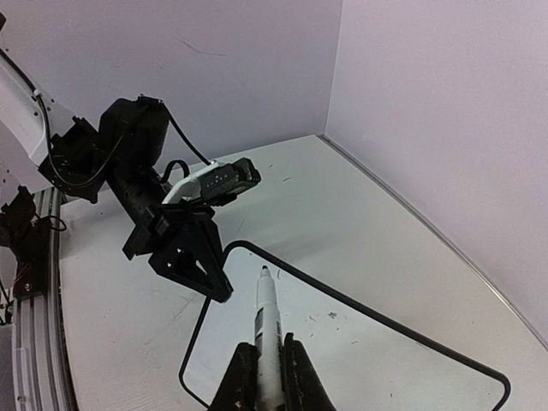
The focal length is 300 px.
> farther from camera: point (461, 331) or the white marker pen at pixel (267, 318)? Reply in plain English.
Comparing how far point (461, 331) and the white marker pen at pixel (267, 318) are from the camera, the farther is point (461, 331).
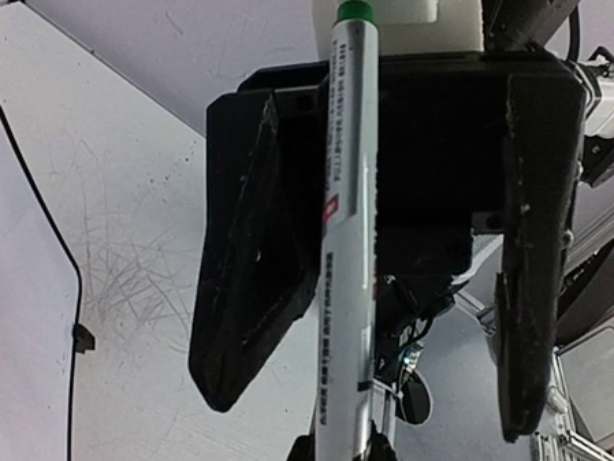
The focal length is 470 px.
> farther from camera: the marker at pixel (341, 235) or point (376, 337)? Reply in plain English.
Comparing how far the marker at pixel (341, 235) and point (376, 337) are from the camera, the farther is point (376, 337).
